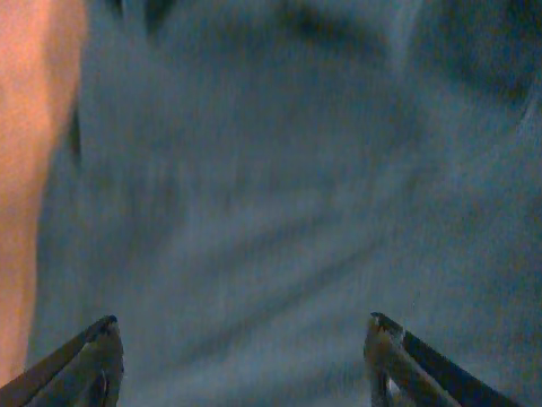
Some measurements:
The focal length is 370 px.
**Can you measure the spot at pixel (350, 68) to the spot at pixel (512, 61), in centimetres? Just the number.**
7.1

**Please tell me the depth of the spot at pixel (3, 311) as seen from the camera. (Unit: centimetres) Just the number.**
14.6

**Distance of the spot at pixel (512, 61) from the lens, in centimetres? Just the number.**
16.4

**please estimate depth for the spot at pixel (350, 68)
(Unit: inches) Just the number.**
6.1

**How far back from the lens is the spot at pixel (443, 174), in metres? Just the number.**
0.163

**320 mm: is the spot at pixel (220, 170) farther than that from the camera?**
Nope

